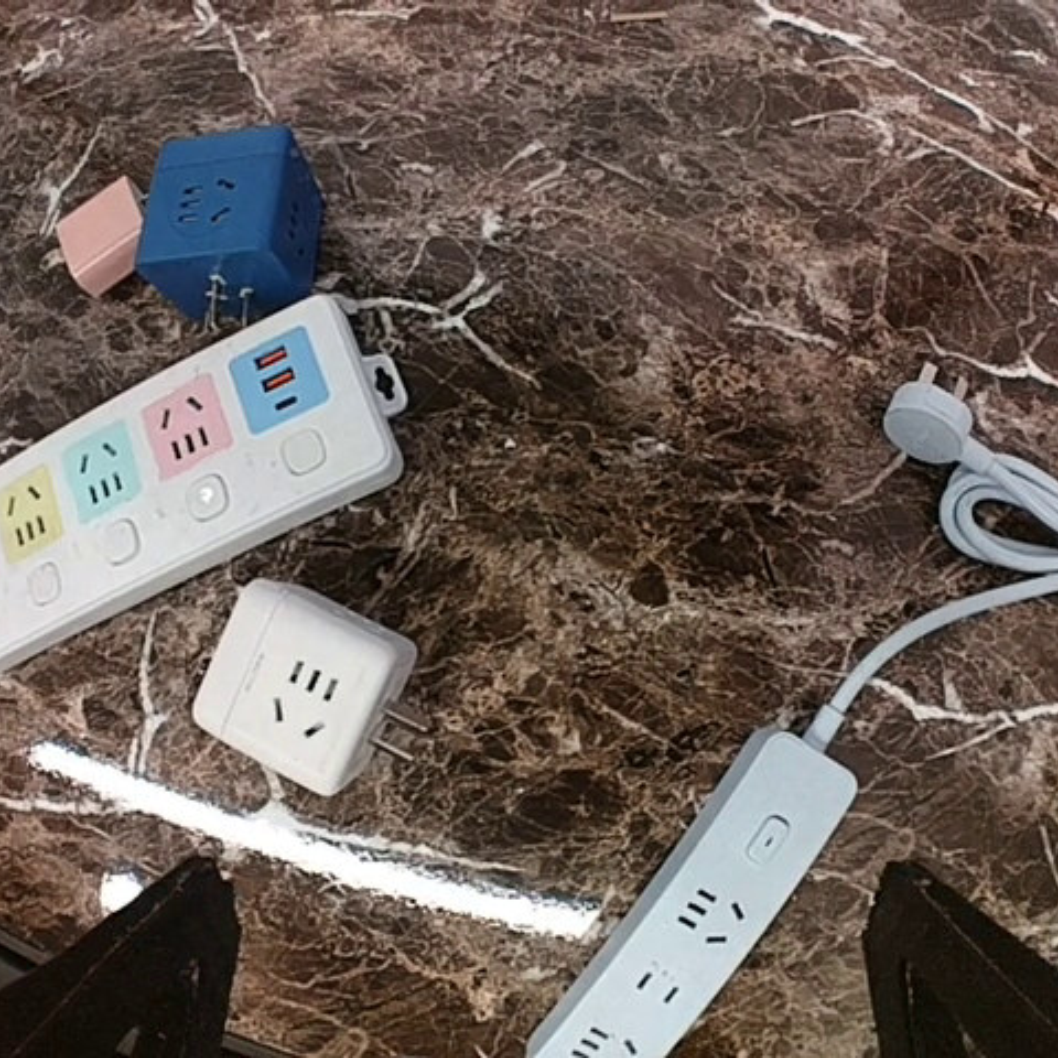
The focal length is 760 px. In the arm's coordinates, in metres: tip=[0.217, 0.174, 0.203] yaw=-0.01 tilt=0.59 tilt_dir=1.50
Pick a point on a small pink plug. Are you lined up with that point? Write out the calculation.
Small pink plug: pixel (100, 232)
Spot straight below the gripper: (538, 735)
Offset right in the picture ≈ -0.198 m
Offset up in the picture ≈ 0.212 m
Picture right, in the arm's axes = (cos(yaw), sin(yaw)) = (cos(-0.01), sin(-0.01)) = (1.000, -0.010)
Picture up, in the arm's axes = (-sin(yaw), cos(yaw)) = (0.010, 1.000)
Move = offset right · picture right + offset up · picture up = -0.198 · (1.000, -0.010) + 0.212 · (0.010, 1.000) = (-0.196, 0.214) m
New position = tip + move = (0.217, 0.174) + (-0.196, 0.214) = (0.021, 0.388) m
Distance to move = √((-0.196)² + 0.214²) = 0.290 m
Lined up (within 0.02 m)? 0.290 ≥ 0.02, so no
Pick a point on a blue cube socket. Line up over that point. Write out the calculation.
Blue cube socket: pixel (232, 221)
Spot straight below the gripper: (538, 735)
Offset right in the picture ≈ -0.114 m
Offset up in the picture ≈ 0.188 m
Picture right, in the arm's axes = (cos(yaw), sin(yaw)) = (cos(-0.01), sin(-0.01)) = (1.000, -0.010)
Picture up, in the arm's axes = (-sin(yaw), cos(yaw)) = (0.010, 1.000)
Move = offset right · picture right + offset up · picture up = -0.114 · (1.000, -0.010) + 0.188 · (0.010, 1.000) = (-0.112, 0.189) m
New position = tip + move = (0.217, 0.174) + (-0.112, 0.189) = (0.105, 0.363) m
Distance to move = √((-0.112)² + 0.189²) = 0.220 m
Lined up before moving (within 0.02 m)? 0.220 ≥ 0.02, so no
